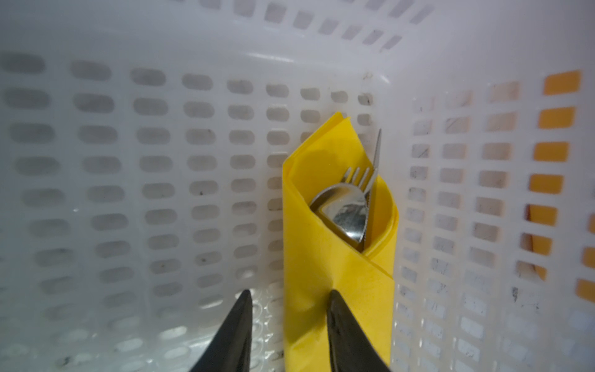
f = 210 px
you're the gripper. is the slim silver metal utensils at (348, 206) less than 0.9 inches from your fingertips? -> no
In the gripper's frame of reference, is the white perforated plastic basket at (193, 129) up or down from the jaws' axis, and how much? (in inches) No need to be exact. Spell it out. -> up: three inches
How far forward of the tool tip is the white perforated plastic basket at (193, 129), along the tool axis? (in inches) No need to be exact. Spell it out. -> one inch
Should the TCP slide left or right to align with the white perforated plastic basket at (193, 129)? -> left
